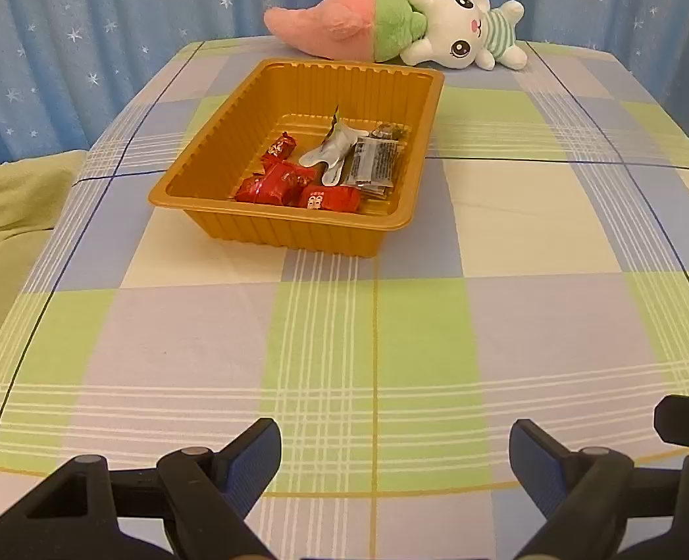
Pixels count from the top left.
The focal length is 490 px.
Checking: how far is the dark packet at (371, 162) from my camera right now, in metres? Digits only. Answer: 0.455
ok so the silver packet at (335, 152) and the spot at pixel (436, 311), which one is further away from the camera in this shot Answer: silver packet at (335, 152)
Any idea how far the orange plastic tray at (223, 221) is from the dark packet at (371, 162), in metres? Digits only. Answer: 0.151
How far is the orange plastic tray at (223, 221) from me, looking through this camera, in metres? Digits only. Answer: 0.395
